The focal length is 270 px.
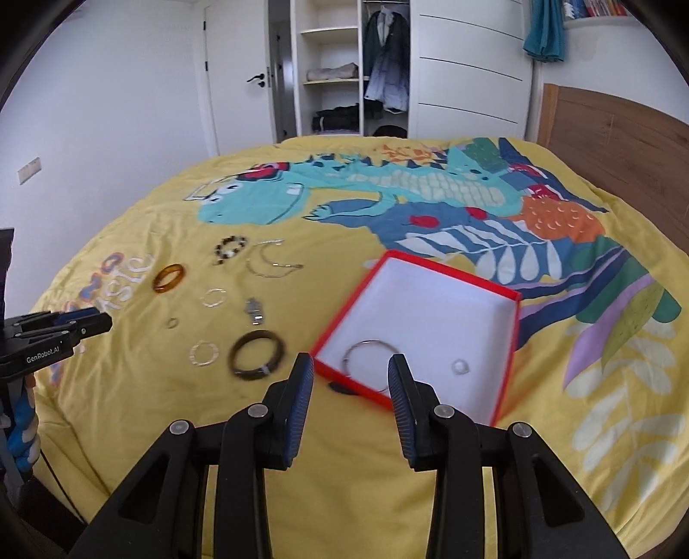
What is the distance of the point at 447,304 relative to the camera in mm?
352

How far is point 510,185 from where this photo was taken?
63.1 cm

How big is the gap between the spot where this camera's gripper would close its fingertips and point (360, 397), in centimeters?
15.5

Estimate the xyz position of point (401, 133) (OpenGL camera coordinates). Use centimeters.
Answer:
(37.3, 118.9, -168.6)

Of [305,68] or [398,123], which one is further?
[398,123]

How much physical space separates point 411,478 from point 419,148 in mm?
1103

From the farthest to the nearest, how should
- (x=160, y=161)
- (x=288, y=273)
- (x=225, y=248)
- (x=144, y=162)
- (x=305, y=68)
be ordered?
(x=160, y=161), (x=144, y=162), (x=305, y=68), (x=225, y=248), (x=288, y=273)

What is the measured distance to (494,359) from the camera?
28.2cm

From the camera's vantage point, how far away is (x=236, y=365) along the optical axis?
0.970 ft

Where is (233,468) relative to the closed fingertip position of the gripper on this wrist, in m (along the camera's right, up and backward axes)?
(-0.030, -0.006, 0.079)

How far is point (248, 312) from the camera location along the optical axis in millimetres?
359

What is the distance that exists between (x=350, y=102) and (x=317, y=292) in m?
1.757

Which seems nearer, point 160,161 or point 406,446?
point 406,446

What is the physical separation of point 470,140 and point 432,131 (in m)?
0.477

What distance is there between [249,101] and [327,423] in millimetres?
2161

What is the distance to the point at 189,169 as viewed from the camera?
1.073m

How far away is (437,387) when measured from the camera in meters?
0.269

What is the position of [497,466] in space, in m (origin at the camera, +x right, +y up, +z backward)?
(0.045, -0.053, -0.059)

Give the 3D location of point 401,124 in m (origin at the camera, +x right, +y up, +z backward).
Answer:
(0.378, 1.269, -1.678)

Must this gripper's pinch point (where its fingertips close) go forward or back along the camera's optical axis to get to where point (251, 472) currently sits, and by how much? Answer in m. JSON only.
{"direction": "back", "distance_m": 0.079}

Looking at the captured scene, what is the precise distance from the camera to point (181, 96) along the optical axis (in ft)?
4.776

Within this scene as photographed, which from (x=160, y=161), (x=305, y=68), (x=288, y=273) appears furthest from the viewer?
(x=160, y=161)

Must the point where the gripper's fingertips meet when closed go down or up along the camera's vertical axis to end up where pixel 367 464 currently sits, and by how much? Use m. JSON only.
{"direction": "down", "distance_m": 0.123}

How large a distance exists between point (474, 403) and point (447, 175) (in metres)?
0.694

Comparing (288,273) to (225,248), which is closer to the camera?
(288,273)

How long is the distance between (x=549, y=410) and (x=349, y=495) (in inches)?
9.04

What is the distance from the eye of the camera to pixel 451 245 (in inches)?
17.36
